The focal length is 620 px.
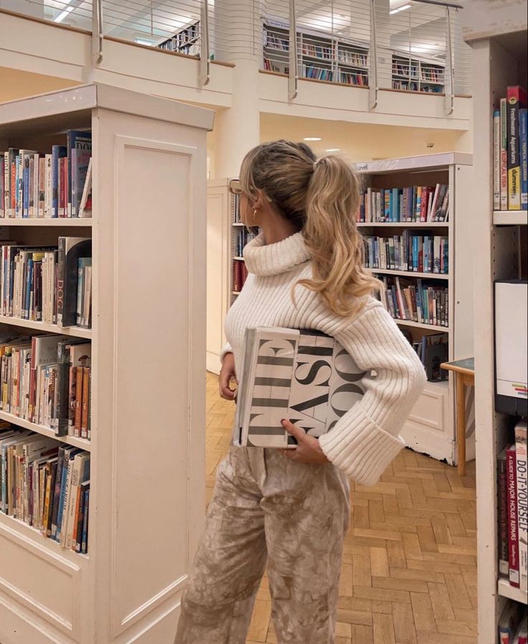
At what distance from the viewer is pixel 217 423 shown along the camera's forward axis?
17.2ft

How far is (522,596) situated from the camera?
3.97 ft

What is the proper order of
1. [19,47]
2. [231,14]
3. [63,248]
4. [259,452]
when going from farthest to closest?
[231,14] > [19,47] > [63,248] > [259,452]

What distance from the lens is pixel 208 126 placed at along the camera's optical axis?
2.27 m

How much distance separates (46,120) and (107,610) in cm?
170

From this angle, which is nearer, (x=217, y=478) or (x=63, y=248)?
(x=217, y=478)

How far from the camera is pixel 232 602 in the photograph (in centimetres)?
172

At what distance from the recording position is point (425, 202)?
4.45 metres

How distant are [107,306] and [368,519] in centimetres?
216

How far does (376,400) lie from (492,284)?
1.33 feet

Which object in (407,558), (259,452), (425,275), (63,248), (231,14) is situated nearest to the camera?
(259,452)

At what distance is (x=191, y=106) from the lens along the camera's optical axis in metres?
2.21

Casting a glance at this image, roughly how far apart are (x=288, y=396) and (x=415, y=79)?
8333 mm

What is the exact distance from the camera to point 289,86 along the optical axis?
8.06 meters

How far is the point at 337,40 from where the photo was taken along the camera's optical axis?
10109 millimetres

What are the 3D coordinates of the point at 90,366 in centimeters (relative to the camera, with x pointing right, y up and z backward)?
(-59, -15, -211)

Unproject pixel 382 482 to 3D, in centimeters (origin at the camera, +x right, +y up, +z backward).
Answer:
(76, -103, -400)

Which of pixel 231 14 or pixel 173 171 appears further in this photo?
pixel 231 14

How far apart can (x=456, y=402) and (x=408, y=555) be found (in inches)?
54.2

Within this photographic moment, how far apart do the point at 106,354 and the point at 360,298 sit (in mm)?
933

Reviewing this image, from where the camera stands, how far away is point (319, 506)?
1556 millimetres

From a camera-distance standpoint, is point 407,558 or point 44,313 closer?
point 44,313

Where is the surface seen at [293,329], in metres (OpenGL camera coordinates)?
(0.07, -0.02, -1.51)
